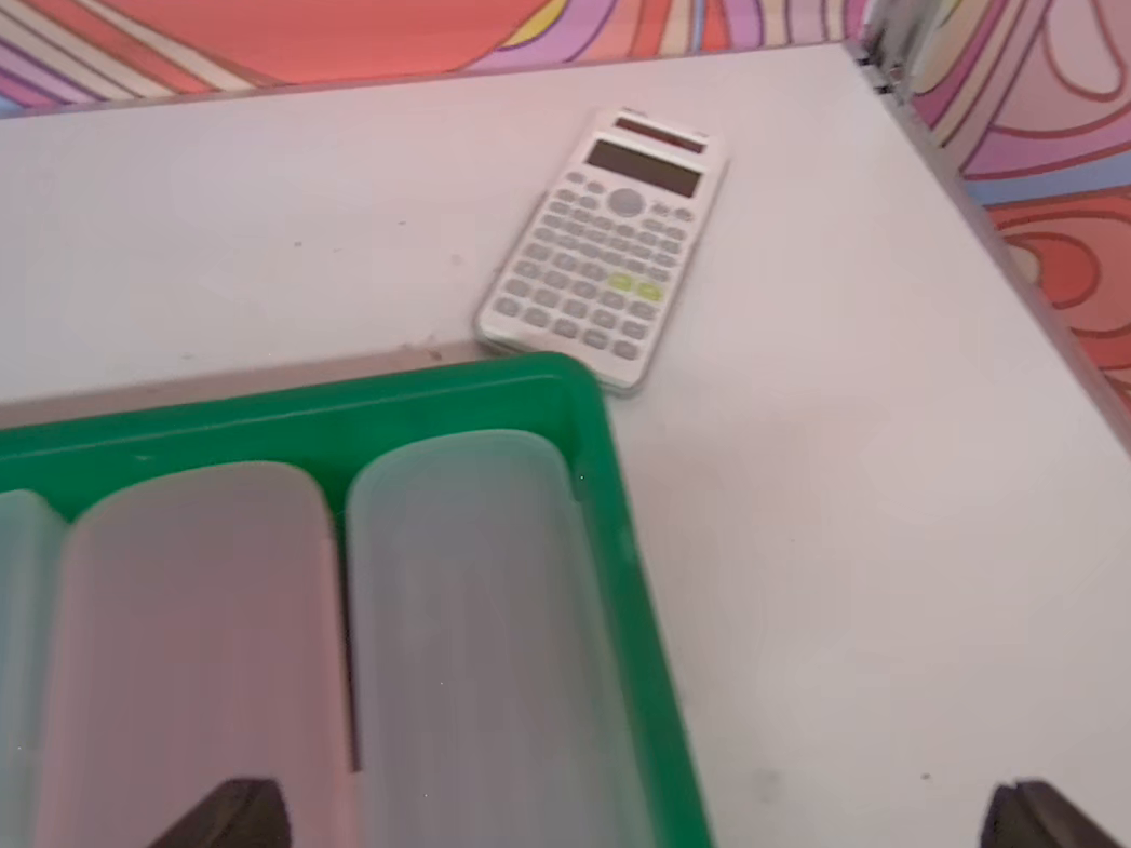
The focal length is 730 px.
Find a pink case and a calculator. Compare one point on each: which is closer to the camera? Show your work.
Pink case: at (197, 648), depth ≈ 21.1 cm
Calculator: at (586, 288), depth ≈ 34.0 cm
Comparison: 21.1 < 34.0
Answer: pink case
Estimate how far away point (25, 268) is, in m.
0.319
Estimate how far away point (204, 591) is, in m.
0.219
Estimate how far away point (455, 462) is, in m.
0.251
